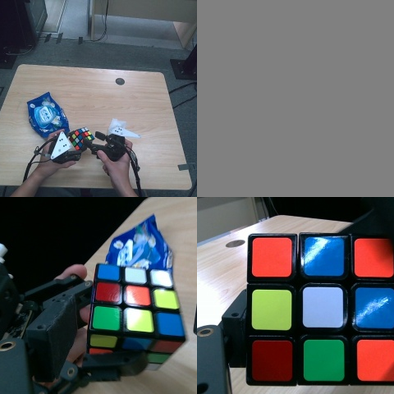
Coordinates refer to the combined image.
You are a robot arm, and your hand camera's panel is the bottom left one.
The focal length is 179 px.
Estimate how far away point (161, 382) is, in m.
0.186
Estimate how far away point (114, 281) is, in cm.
11.7
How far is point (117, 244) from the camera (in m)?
0.391
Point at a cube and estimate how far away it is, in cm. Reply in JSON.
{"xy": [134, 309], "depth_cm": 10.5}
